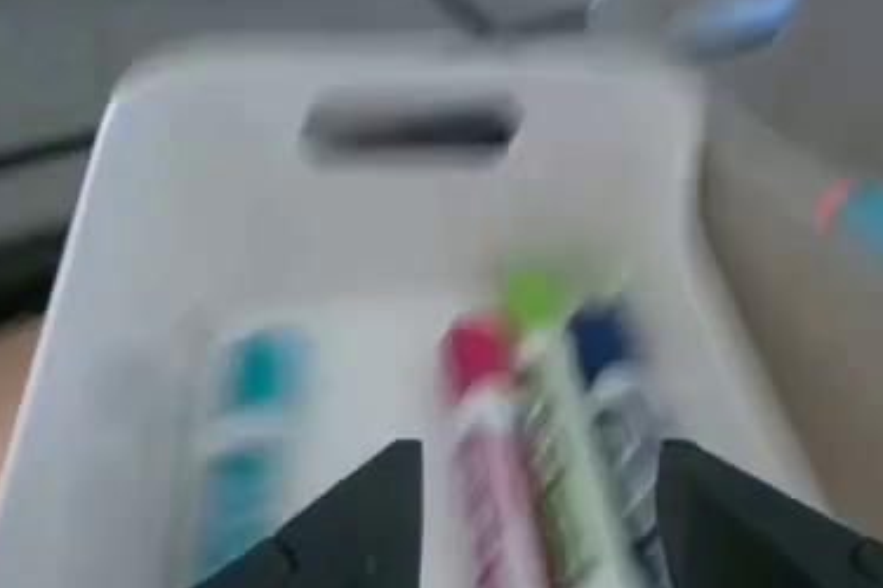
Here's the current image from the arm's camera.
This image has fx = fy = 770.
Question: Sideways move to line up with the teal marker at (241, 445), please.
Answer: left 0.073 m

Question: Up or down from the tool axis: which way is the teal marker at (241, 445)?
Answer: down

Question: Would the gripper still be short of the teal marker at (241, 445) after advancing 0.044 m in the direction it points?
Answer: yes

